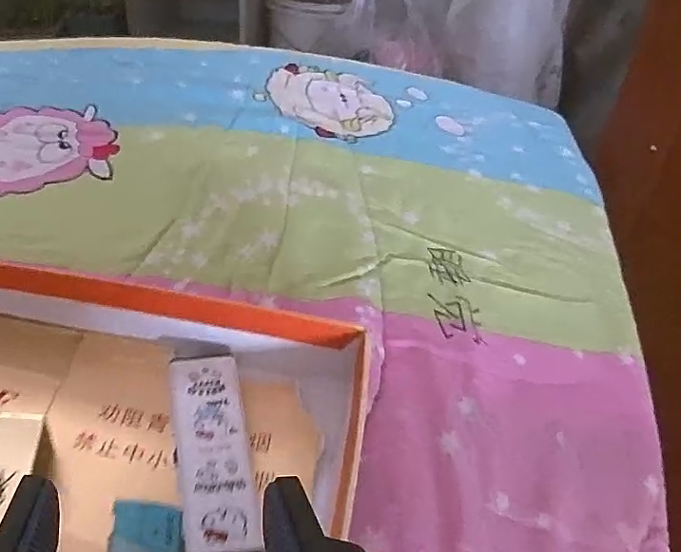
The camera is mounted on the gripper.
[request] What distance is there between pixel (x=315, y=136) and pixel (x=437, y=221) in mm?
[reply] 95
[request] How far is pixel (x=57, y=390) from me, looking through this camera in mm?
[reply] 199
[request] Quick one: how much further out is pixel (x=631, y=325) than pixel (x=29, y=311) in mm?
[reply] 72
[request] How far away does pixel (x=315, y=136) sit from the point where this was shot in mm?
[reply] 354
